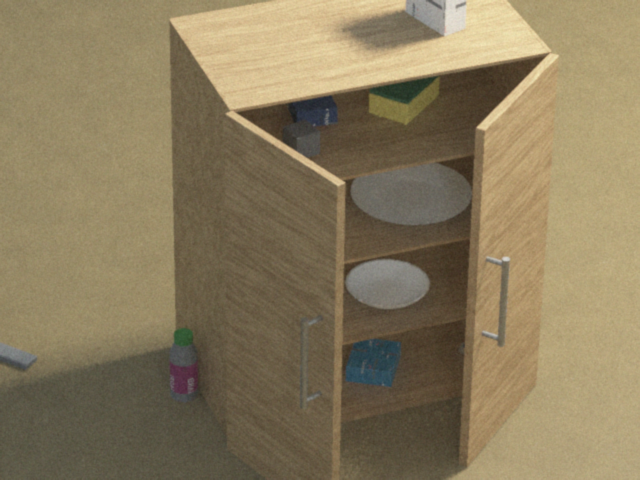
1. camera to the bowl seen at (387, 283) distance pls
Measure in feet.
14.0 feet
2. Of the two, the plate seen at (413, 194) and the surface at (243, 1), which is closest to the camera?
the plate seen at (413, 194)
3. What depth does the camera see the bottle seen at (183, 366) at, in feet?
13.9 feet
